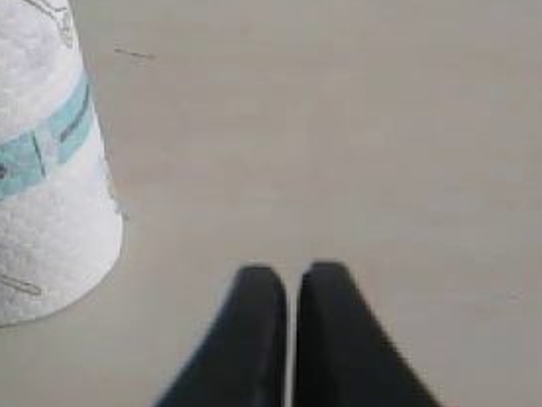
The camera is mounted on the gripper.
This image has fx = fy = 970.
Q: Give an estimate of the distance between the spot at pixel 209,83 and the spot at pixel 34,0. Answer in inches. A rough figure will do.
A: 7
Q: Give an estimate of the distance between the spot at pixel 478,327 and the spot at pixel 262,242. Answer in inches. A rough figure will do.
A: 3
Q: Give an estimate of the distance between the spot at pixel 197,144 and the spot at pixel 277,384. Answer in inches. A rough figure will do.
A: 13
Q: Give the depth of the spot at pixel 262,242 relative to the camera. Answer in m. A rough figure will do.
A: 0.38
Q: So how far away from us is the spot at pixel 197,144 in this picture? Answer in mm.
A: 425
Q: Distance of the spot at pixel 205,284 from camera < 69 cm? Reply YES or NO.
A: YES
